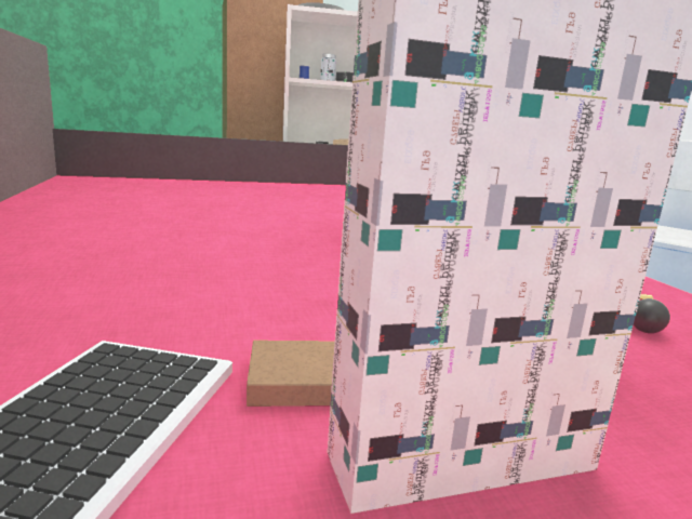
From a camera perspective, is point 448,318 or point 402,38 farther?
point 448,318

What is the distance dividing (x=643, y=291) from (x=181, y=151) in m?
1.332

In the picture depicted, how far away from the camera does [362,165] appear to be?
0.872ft

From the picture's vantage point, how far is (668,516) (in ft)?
1.029

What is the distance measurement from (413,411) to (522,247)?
114 mm

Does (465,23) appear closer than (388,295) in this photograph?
Yes

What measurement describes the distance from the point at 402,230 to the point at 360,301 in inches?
1.89

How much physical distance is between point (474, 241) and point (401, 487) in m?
0.158

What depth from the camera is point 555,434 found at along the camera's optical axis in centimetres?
32.8

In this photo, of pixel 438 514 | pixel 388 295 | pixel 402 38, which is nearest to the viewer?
pixel 402 38

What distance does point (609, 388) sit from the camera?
0.331 meters

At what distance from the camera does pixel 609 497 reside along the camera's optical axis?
0.326 meters

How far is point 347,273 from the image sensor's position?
0.295m

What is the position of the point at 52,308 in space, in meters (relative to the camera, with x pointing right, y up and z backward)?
(-0.332, -0.056, -0.555)

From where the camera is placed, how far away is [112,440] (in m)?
0.323

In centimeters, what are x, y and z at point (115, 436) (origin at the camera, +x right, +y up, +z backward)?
(-15.3, -11.7, -32.5)

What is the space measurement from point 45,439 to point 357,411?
0.207 m

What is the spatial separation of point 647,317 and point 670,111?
0.387 meters

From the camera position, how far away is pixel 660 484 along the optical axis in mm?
342

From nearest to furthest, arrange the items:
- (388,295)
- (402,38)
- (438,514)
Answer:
(402,38), (388,295), (438,514)

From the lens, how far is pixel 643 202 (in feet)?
0.963

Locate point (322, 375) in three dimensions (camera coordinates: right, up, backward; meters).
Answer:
(-0.020, -0.098, -0.413)

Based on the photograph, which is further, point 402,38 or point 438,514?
point 438,514
